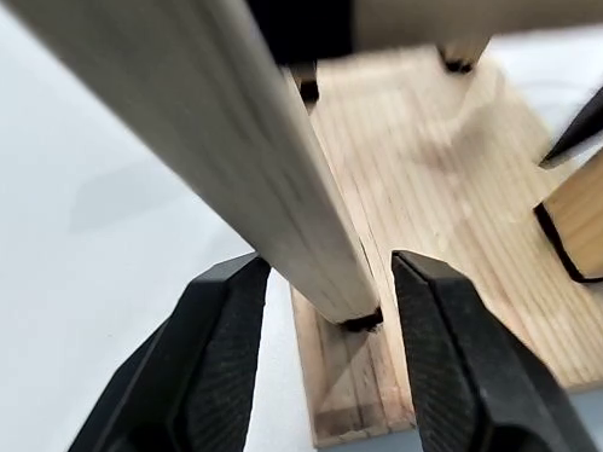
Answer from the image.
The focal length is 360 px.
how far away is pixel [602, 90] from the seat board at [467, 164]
Best guess: 6.5 centimeters.
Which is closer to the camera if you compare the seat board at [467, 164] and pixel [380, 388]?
Pixel [380, 388] is closest.
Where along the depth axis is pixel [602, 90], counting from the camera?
Depth: 13.5 centimeters.
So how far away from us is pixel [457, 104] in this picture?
About 21.9 centimeters.
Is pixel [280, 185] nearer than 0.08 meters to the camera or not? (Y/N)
Y
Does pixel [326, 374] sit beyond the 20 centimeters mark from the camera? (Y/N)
N
